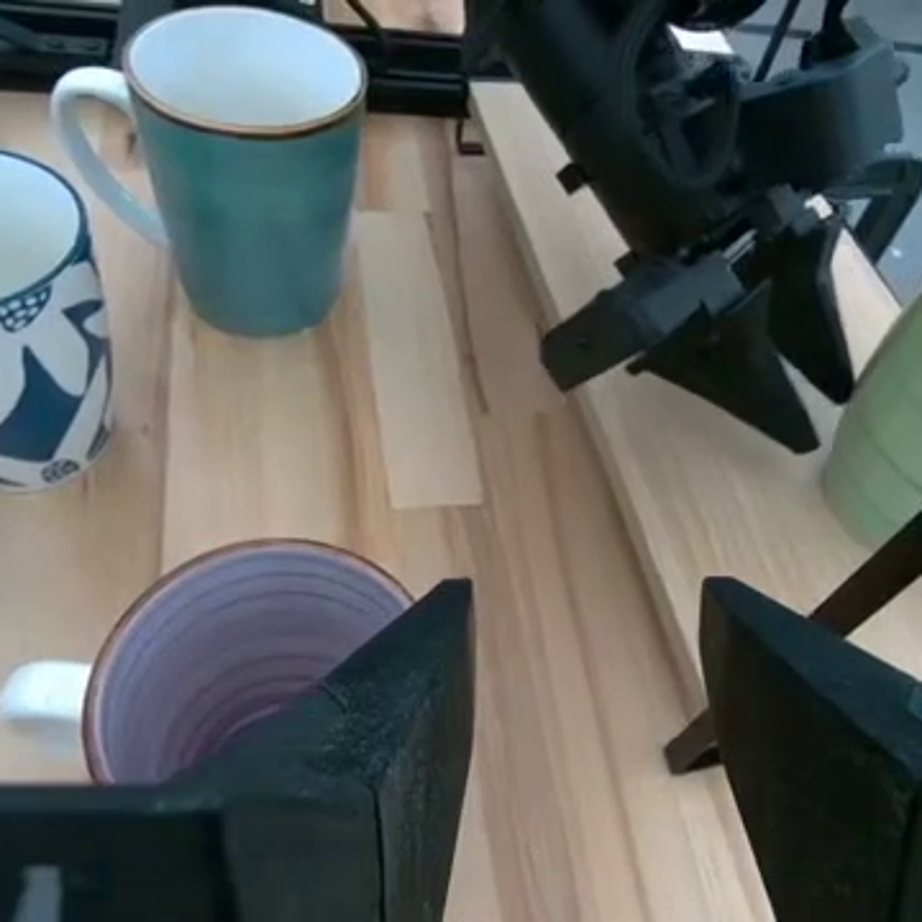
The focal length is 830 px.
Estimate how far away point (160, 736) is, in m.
0.228
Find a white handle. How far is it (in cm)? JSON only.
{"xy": [44, 690], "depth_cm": 20.9}
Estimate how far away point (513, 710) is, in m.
0.319
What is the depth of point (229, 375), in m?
0.389
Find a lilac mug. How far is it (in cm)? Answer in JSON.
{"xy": [254, 618], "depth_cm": 23.8}
